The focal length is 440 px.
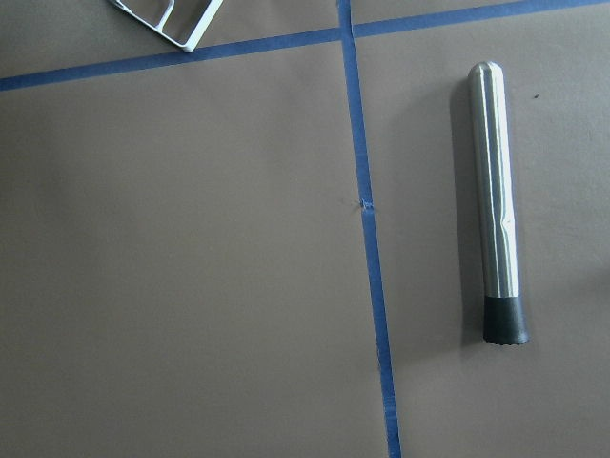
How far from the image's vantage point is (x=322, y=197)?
35.0cm

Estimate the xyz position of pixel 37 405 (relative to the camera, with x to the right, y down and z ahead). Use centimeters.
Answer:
(-22.8, 14.8, 37.6)

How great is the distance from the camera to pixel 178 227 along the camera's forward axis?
35.8cm

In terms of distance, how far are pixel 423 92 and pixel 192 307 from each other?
25.0 centimetres

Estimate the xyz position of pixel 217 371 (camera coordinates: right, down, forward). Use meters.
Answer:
(-0.072, 0.115, 0.366)

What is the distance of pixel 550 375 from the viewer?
352 mm

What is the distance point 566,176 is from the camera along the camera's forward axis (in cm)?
34.0

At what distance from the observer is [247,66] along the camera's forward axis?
0.345 metres

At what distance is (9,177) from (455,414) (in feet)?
1.349

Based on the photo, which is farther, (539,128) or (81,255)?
(81,255)

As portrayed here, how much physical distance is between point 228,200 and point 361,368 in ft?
0.568

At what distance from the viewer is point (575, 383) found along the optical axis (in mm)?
352

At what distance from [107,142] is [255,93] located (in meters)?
0.126

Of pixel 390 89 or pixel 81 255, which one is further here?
pixel 81 255

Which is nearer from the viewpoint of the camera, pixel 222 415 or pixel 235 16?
pixel 235 16

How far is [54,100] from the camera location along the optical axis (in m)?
0.354

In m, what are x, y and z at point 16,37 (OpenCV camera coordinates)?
(-0.230, -0.155, 0.351)

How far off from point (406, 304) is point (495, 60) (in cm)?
19.9

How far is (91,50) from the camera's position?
1.146 feet

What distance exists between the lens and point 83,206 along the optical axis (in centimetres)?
36.0

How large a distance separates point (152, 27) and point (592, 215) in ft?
1.199
